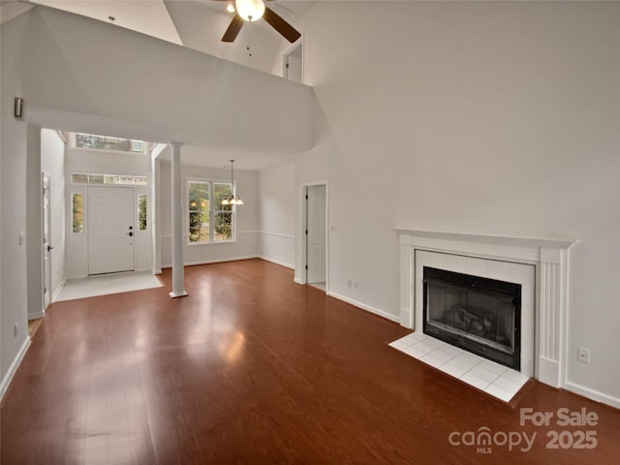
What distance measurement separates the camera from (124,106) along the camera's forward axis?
12.0 ft

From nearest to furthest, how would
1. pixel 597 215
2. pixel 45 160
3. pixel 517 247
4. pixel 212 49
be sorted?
pixel 597 215, pixel 517 247, pixel 45 160, pixel 212 49

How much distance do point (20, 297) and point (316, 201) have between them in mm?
4577

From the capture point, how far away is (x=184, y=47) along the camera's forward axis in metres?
4.03

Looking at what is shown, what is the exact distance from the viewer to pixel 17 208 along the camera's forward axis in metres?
2.89

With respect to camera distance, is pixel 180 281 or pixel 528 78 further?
pixel 180 281

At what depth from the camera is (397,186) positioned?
392cm

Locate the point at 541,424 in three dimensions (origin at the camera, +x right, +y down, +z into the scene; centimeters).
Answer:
(172, 143, 210)

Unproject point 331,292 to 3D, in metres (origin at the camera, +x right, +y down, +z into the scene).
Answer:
(0.40, 1.10, 5.19)

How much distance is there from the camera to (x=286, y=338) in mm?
3490

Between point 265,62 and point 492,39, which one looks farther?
point 265,62

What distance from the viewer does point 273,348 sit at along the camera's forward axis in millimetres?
3240

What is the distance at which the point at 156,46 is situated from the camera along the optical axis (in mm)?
3809

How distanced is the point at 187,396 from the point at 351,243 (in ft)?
10.2

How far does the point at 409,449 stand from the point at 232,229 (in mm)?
7808

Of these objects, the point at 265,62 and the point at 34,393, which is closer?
the point at 34,393

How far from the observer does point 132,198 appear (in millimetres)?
7066

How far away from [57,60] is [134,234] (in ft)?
15.2

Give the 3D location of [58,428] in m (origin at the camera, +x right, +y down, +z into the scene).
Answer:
(-1.80, 1.41, 2.02)

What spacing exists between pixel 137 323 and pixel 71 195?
430cm

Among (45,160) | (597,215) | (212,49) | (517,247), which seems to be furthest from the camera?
(212,49)

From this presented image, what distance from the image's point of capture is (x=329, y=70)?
5.04m

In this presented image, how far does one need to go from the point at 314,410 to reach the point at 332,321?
1867mm
